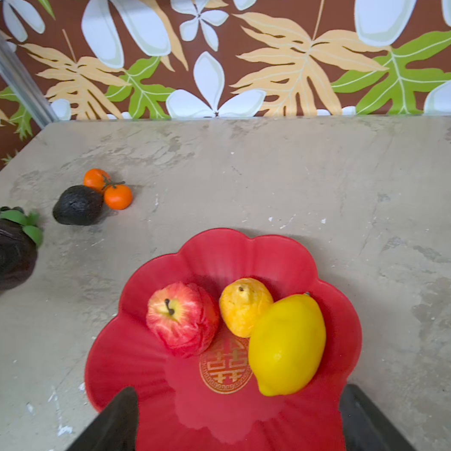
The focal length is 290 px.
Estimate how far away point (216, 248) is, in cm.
34.1
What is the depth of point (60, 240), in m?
0.466
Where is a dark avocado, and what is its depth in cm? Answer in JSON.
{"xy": [78, 204], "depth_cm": 43.4}
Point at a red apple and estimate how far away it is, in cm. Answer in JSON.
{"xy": [182, 318], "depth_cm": 27.0}
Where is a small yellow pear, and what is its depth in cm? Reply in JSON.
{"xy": [245, 305], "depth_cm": 28.1}
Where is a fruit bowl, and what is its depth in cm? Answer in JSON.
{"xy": [133, 352], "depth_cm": 30.3}
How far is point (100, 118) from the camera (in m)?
0.729
